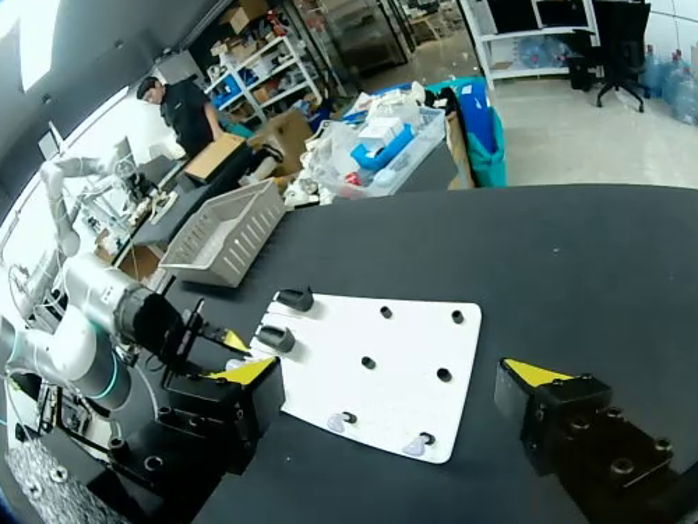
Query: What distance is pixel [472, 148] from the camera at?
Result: 45.7 inches
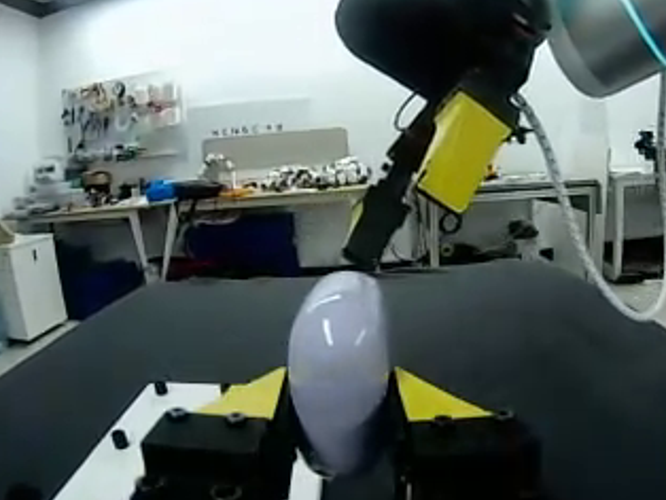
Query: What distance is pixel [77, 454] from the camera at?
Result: 10.5 inches
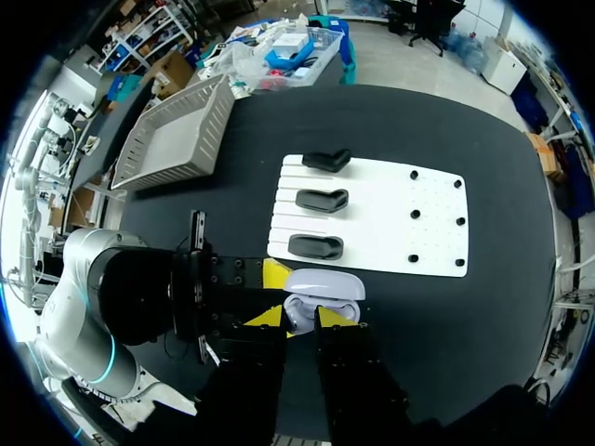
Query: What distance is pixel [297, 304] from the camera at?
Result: 4.3 inches
